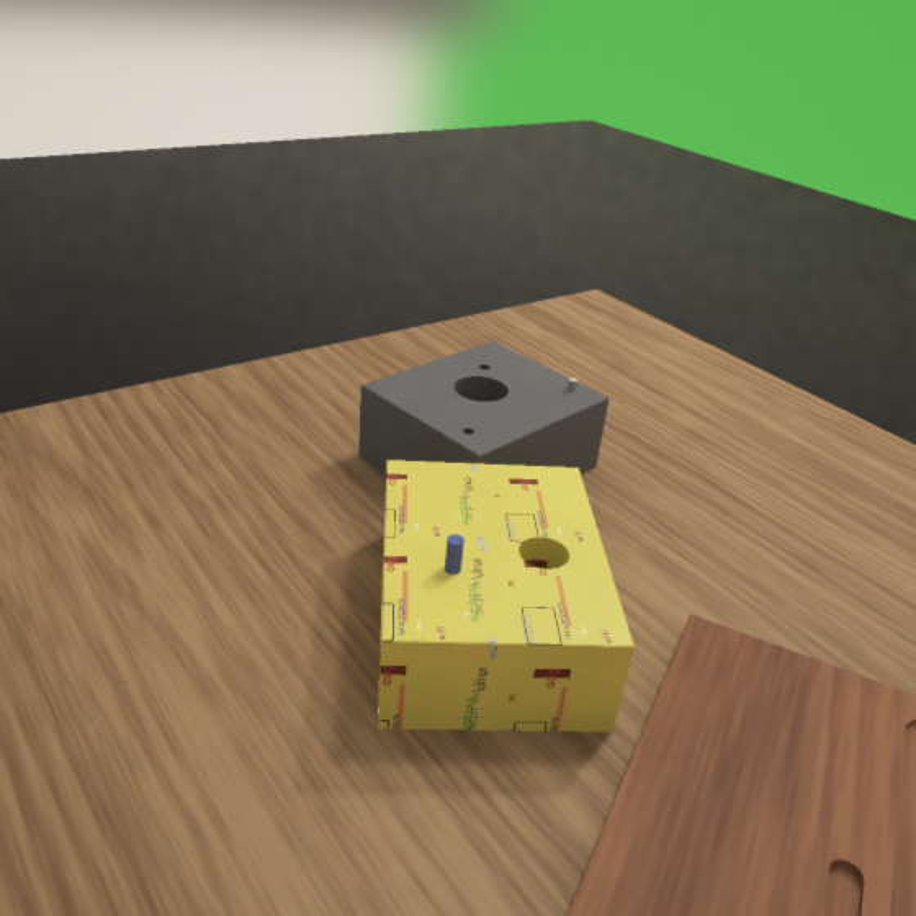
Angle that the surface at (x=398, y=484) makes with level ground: 0 deg
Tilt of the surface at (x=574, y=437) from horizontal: 90 deg
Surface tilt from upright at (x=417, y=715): 0 deg
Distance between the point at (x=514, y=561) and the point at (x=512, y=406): 147 millimeters
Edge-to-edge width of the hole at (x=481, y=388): 34 millimeters
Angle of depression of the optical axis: 32 deg
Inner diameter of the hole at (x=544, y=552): 24 millimeters
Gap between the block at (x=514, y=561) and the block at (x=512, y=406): 7 millimeters
